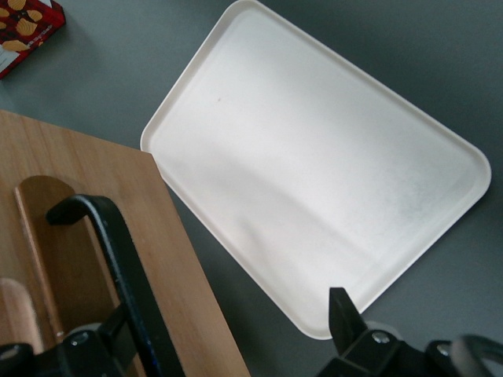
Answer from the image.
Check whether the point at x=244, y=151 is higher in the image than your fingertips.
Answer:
Yes.
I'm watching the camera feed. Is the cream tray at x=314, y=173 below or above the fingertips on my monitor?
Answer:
The cream tray at x=314, y=173 appears above the fingertips in the photo.
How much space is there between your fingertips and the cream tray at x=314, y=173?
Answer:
23.4 centimeters in a straight line.
